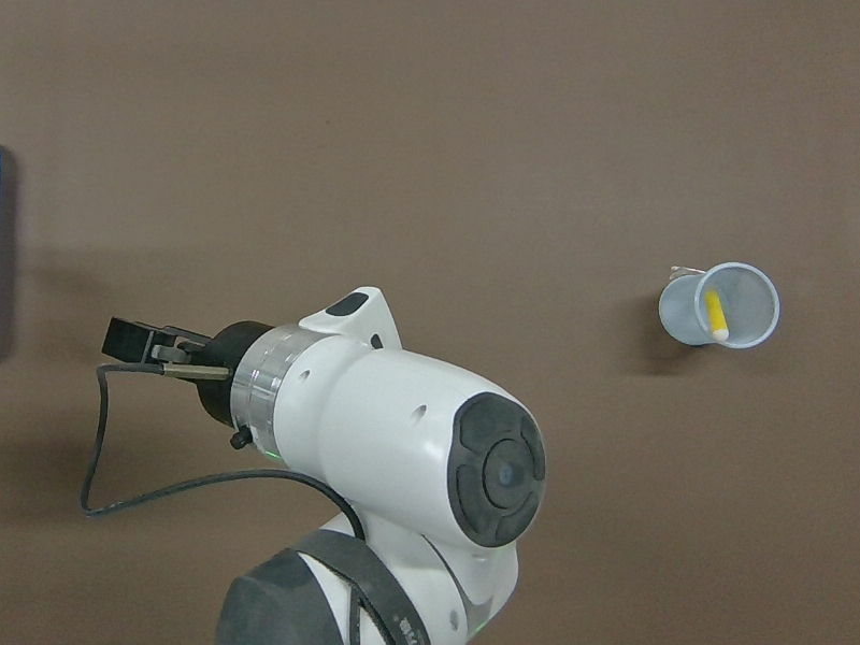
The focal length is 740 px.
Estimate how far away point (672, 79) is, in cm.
92.4
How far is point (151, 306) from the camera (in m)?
0.87
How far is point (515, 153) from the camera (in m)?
0.90
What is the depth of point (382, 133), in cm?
90.4
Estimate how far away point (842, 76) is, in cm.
92.5
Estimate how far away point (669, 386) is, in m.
0.86
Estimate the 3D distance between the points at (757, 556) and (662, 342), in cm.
26.0
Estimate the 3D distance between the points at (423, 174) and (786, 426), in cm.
51.5
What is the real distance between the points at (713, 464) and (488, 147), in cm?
45.3
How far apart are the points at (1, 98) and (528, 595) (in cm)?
84.9
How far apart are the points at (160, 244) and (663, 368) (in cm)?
61.3
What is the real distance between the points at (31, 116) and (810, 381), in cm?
98.0
